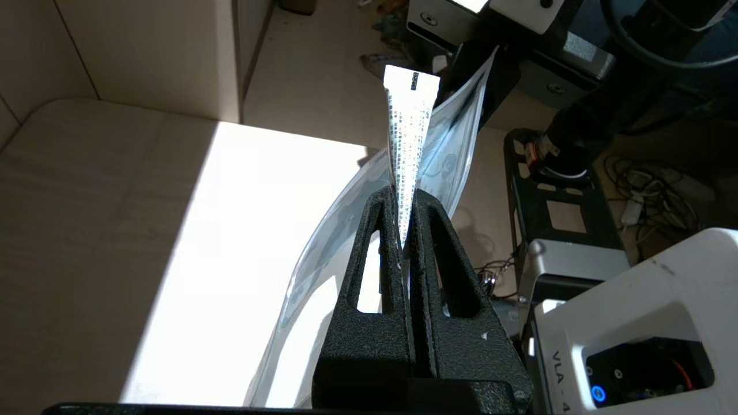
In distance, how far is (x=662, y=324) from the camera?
1.055 ft

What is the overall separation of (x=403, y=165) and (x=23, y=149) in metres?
0.344

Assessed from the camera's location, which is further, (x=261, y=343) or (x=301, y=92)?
(x=301, y=92)

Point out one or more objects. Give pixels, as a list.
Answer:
- printed bag [456,161]

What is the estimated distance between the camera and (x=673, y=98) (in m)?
0.464

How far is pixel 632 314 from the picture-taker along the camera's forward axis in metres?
0.328

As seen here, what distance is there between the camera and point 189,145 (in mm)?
339

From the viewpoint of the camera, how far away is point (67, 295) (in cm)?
25.0

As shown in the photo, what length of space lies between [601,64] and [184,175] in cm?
31.6

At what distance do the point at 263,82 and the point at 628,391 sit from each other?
1489 millimetres

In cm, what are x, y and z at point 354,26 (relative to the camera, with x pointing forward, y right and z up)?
(189.1, -7.6, 94.5)

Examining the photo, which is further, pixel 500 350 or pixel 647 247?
pixel 647 247

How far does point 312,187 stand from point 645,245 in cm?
174.2

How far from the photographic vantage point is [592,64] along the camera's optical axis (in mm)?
207

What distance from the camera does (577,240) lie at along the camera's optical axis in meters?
0.530

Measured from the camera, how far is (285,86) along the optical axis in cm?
153.3

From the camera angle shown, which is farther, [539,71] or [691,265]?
[691,265]

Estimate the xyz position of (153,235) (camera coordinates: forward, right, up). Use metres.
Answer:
(0.287, -0.167, -0.018)
